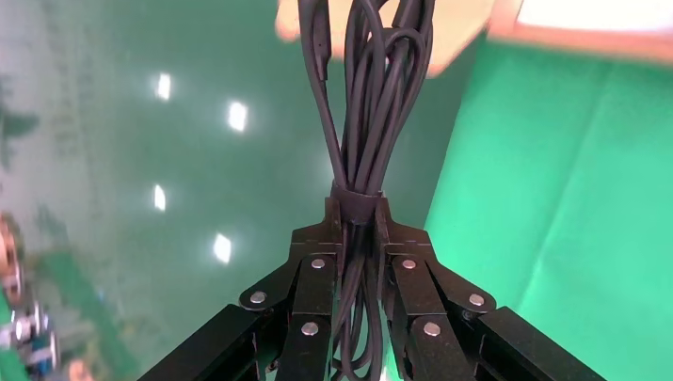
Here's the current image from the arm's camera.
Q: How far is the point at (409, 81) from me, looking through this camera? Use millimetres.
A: 146 millimeters
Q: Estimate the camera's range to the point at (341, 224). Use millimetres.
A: 149 millimeters
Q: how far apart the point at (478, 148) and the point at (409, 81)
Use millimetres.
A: 262 millimeters
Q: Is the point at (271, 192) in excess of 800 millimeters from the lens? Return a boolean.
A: false
